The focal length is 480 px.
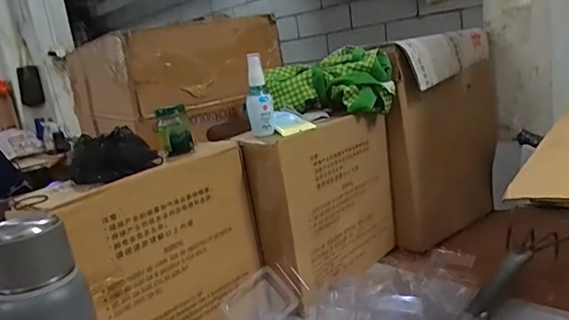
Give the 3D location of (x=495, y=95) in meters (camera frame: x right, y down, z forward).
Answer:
(0.476, -0.145, 1.071)

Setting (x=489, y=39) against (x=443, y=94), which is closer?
(x=443, y=94)

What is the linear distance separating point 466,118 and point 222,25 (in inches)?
20.62

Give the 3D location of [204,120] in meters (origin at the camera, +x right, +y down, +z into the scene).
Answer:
(-0.148, -0.074, 0.883)

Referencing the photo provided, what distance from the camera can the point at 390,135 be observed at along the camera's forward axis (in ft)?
2.816

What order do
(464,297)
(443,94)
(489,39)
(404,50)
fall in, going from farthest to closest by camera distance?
(489,39) → (443,94) → (404,50) → (464,297)

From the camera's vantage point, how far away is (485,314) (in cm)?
63.4

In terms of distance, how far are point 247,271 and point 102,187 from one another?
26.2 centimetres

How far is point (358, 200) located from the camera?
2.659ft

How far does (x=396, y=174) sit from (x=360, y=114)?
0.516ft

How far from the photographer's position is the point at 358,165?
0.804 metres

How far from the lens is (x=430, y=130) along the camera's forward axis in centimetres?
89.2

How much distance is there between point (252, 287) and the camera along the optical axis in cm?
71.3

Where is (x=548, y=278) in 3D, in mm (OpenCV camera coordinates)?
(405, 181, 730)

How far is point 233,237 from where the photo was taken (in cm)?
69.5

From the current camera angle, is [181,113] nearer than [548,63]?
Yes

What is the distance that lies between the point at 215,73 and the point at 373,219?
39.6 centimetres

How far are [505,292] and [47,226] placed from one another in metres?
0.613

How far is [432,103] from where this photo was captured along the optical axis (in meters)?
0.885

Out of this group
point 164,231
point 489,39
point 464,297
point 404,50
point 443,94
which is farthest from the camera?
point 489,39

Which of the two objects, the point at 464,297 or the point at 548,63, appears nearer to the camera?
the point at 464,297

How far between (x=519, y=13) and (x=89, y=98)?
0.944 meters

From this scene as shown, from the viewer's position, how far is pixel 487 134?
1.021 metres
